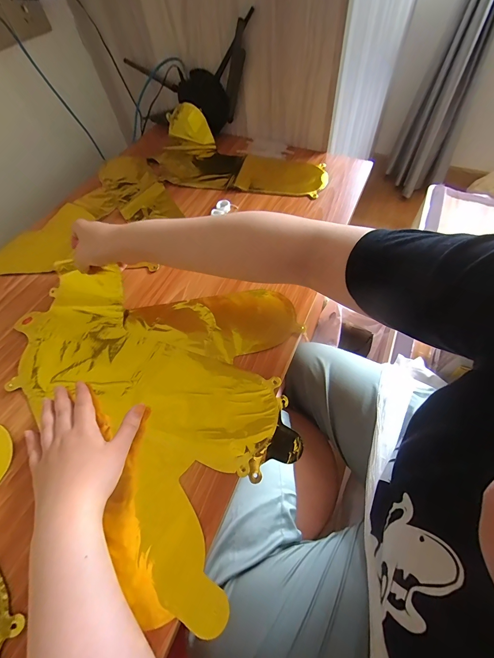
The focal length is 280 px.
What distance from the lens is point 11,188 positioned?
0.734 m

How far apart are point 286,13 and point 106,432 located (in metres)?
0.716

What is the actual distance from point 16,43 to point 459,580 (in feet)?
3.384

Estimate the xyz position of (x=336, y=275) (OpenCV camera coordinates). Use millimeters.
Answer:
(103, -60, 319)

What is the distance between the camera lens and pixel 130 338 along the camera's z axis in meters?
0.417

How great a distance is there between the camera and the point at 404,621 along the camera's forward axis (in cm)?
24.6

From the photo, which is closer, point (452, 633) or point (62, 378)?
point (452, 633)

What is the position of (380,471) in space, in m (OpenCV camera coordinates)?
(0.219, 0.235, 0.441)

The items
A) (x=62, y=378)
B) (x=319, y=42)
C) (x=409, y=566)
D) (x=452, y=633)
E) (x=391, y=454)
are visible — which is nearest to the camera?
(x=452, y=633)

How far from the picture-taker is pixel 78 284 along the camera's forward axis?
1.542 feet

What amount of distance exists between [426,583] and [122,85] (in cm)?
107.1

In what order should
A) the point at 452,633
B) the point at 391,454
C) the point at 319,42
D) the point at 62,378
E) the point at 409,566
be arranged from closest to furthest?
the point at 452,633, the point at 409,566, the point at 62,378, the point at 391,454, the point at 319,42

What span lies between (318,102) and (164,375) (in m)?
0.620

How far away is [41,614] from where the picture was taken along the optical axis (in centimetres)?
20.9

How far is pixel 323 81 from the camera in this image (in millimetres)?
559

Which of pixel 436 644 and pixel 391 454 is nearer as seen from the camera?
pixel 436 644

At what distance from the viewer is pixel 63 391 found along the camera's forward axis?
1.237 feet

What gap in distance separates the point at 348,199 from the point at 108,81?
66.3cm

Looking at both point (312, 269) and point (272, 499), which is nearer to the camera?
point (312, 269)

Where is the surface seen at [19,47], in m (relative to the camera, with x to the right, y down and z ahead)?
(-0.423, -0.524, 0.574)

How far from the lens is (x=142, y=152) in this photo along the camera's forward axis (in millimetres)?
688

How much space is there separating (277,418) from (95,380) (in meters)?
0.246

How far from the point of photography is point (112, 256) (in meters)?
0.404
